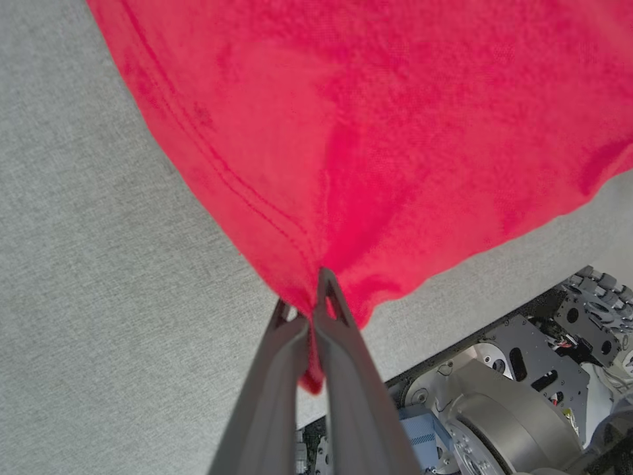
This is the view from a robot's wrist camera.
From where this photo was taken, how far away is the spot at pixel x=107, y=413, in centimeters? 16 centimeters
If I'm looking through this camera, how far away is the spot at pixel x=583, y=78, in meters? 0.19 meters
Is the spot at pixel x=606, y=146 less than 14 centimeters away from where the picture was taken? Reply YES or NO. NO
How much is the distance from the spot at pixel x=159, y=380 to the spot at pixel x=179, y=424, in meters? 0.03 meters
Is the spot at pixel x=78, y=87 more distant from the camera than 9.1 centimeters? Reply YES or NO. YES
